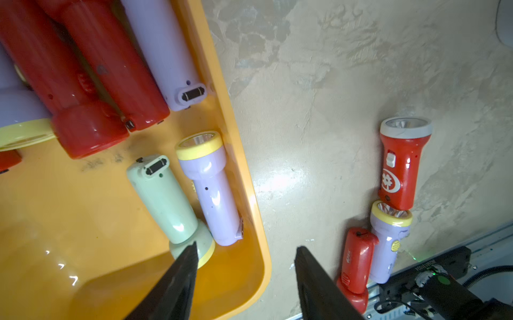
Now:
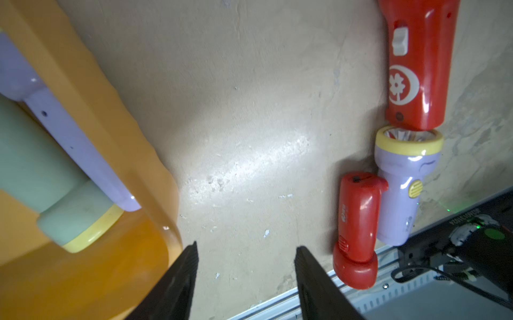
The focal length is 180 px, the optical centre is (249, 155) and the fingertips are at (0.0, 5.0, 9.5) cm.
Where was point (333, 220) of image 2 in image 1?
[338, 259]
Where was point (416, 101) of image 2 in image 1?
[398, 193]
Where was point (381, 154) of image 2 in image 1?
[375, 219]
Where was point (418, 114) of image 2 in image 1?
[399, 200]
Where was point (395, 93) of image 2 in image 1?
[386, 184]
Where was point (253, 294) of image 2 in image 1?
[271, 315]
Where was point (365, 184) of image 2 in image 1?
[364, 238]
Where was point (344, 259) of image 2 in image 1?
[345, 290]
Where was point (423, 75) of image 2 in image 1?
[402, 181]
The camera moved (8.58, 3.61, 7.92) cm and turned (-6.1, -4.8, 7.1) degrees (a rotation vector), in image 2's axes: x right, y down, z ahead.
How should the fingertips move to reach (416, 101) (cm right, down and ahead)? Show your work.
Same point in image 1: (398, 193)
Lens distortion: small, but non-square pixels can throw off triangulation
Depth by eye: about 14.5 cm
Right of the camera: about 13.6 cm
Down from the camera: about -4.1 cm
From the fingertips = (right, down, depth) - fingertips = (13.6, -4.1, 14.5) - (0.0, 5.0, 9.5) = (13.6, -9.1, 5.0) cm
If I closed now, would that point be between the fingertips? no
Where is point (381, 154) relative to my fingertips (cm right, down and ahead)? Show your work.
Same point in image 1: (375, 219)
Lens distortion: small, but non-square pixels can throw off triangulation
Depth by eye: about 17.0 cm
Right of the camera: about 12.6 cm
Down from the camera: about -0.2 cm
From the fingertips = (right, down, depth) - fingertips = (12.6, -0.2, 17.0) - (0.0, 5.0, 9.5) = (12.6, -5.2, 7.5) cm
If I closed now, would that point be between the fingertips? no
